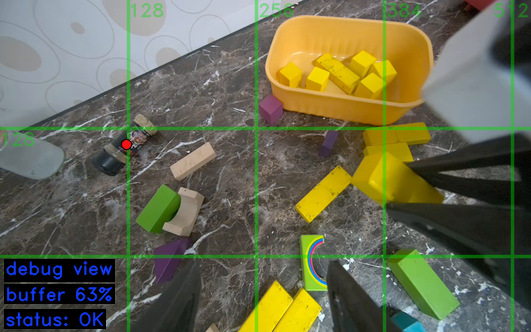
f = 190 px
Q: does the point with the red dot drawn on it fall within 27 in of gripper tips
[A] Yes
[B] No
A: [A]
